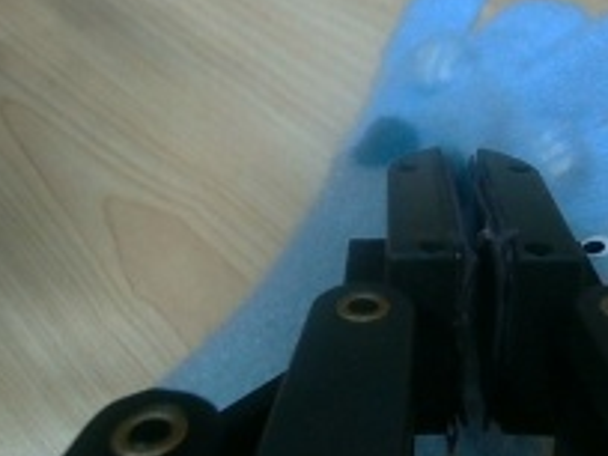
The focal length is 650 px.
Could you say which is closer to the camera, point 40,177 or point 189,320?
point 189,320

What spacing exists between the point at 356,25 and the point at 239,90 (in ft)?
0.15

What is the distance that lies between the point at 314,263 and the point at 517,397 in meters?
0.10

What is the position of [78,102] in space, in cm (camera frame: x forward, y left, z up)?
(21.9, 7.2, 4.1)

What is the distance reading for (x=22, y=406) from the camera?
0.18 meters

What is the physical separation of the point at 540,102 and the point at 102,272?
0.13 meters

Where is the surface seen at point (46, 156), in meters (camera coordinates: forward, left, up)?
(0.211, 0.079, 0.023)

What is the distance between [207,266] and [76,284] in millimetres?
36

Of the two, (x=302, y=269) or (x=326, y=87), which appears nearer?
(x=302, y=269)

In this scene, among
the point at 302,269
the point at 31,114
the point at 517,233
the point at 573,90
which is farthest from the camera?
the point at 31,114

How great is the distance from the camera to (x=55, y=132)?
0.21 metres

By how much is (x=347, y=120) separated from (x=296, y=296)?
0.06m

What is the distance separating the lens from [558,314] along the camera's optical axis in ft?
0.23

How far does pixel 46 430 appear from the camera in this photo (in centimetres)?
17.2

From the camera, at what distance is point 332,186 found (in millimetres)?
186

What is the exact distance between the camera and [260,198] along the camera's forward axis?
19.0 centimetres

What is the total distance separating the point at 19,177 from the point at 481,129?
0.507 ft

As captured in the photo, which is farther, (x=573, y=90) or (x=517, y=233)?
(x=573, y=90)

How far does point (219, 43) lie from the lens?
0.22 meters

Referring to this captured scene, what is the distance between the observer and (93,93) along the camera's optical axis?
0.721 feet

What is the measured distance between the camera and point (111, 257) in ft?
0.62

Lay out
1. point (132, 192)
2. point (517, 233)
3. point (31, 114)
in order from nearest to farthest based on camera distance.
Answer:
point (517, 233)
point (132, 192)
point (31, 114)

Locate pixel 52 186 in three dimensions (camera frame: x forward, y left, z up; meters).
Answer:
(0.206, 0.074, 0.013)
